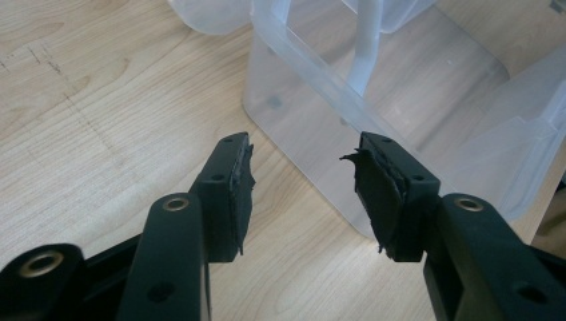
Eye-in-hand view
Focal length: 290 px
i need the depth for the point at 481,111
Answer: About 31.6 cm.
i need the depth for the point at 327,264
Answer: About 21.4 cm.
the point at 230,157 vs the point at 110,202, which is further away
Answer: The point at 110,202.
